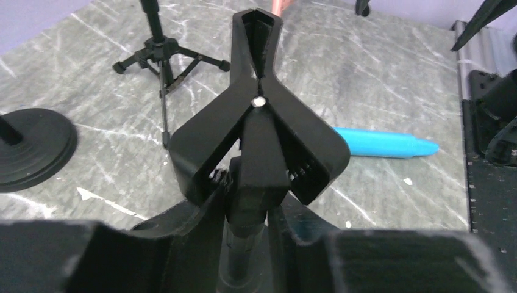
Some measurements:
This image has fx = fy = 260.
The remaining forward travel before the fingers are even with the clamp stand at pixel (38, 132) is 129 millimeters.
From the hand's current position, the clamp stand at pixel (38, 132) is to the left.
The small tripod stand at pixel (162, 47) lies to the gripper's left.
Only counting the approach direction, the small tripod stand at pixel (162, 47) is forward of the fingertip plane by 212 millimeters.
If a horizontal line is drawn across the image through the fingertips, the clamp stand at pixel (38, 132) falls above it.
